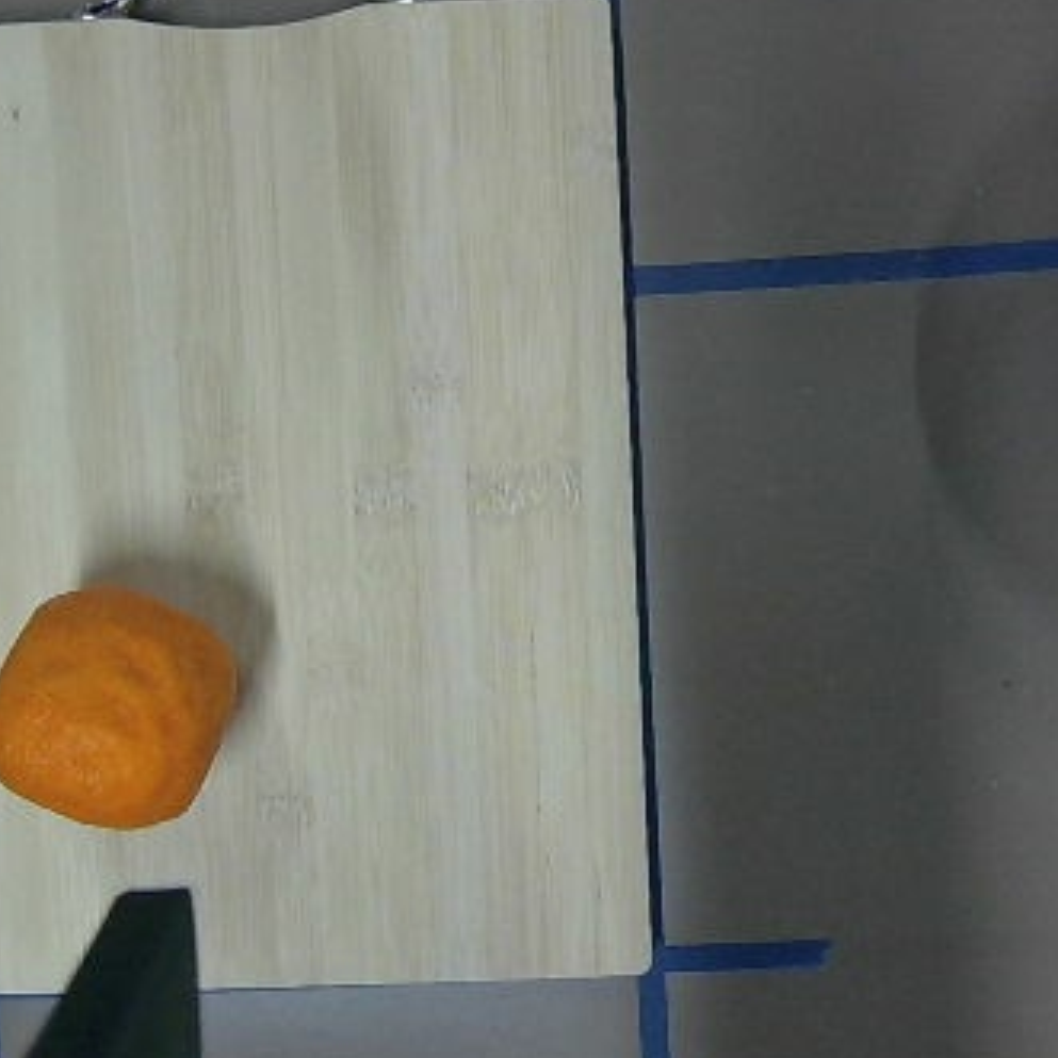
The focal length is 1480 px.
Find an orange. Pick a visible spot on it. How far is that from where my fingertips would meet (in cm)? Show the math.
Where the fingertips would meet: at (634, 924), depth ≈ 16.0 cm
Orange: at (110, 704), depth ≈ 43.7 cm
Forward = object depth - fingertip depth = 43.7 - 16.0 = 27.7 cm
Right of the fingertips ≈ -13.3 cm
Down from the fingertips ≈ 3.5 cm
Total distance = √(forward² + right² + down²) = √(27.7² + (-13.3)² + 3.5²) = 30.9 cm
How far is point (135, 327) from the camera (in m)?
0.499
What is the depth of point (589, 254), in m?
0.492
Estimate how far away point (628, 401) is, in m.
0.500
